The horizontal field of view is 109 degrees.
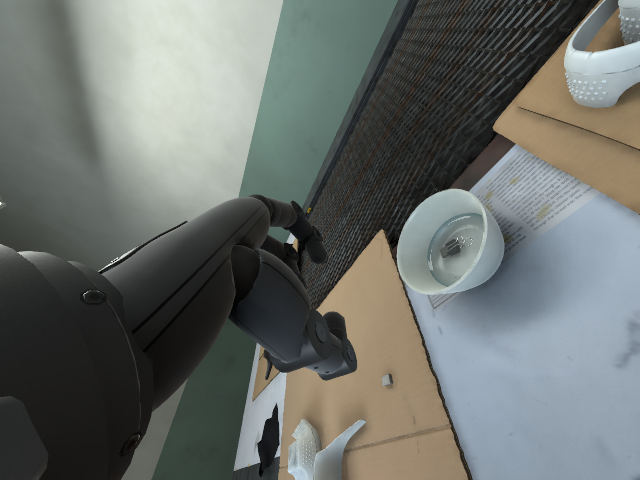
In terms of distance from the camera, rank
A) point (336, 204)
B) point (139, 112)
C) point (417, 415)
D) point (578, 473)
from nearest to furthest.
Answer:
1. point (578, 473)
2. point (417, 415)
3. point (336, 204)
4. point (139, 112)

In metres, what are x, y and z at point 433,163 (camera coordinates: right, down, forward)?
(0.189, -0.127, 0.380)

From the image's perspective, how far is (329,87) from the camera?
104.1cm

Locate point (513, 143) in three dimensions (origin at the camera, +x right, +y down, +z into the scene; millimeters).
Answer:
(204, -102, 240)

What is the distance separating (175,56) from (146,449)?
230.9cm

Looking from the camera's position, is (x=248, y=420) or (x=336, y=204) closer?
(x=336, y=204)

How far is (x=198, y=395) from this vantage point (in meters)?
1.82

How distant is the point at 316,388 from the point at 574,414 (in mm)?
425

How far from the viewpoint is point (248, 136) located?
1.18 meters

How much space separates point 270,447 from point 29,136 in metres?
1.81

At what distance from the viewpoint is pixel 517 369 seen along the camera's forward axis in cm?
18.1

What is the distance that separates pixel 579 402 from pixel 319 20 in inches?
48.34

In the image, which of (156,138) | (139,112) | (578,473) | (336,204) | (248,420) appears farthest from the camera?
(156,138)

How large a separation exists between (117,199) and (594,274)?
1942 millimetres

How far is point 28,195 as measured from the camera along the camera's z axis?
1.39 m

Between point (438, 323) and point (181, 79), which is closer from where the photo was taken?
point (438, 323)

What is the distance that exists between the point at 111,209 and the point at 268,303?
6.325ft

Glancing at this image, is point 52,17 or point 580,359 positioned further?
point 52,17

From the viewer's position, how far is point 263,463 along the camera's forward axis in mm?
613

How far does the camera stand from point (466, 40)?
1.281ft

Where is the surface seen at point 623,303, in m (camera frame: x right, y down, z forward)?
(0.189, 0.040, 0.142)

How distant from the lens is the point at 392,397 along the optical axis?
0.28m

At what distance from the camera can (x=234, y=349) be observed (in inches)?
84.74
